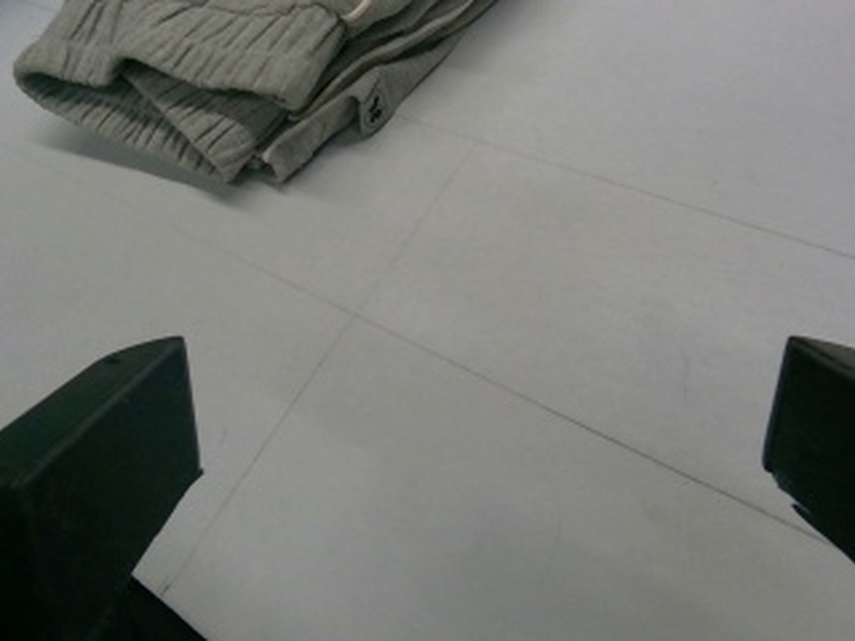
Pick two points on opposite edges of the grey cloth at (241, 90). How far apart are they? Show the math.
True span ~ 18.0 cm
Edges: (25, 90), (410, 90)
Span in pixels = 410 - 25 = 385 px
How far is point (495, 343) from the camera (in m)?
0.198
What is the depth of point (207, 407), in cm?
20.5
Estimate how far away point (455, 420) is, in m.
0.188
